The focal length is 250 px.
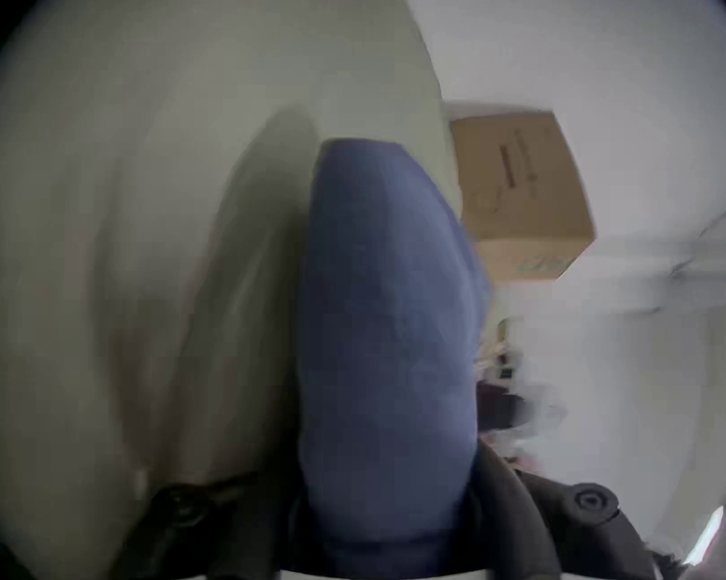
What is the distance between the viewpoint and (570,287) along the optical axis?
1.774m

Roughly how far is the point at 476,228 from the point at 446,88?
0.575 m

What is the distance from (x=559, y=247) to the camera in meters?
0.716

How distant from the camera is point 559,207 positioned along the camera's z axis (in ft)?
2.122

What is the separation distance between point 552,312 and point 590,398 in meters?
0.869

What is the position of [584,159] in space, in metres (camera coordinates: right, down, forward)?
(1.174, -0.730, 0.899)

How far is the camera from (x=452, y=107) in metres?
0.834

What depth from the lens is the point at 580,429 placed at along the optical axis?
138.6 centimetres

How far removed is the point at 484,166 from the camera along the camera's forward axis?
805 mm

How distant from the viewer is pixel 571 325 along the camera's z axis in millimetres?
1701

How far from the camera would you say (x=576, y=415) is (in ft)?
4.746

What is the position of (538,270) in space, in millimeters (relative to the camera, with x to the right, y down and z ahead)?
(775, -93, 955)

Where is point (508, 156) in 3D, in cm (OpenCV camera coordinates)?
(52.9, -50.6, 76.4)

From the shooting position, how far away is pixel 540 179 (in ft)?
2.269
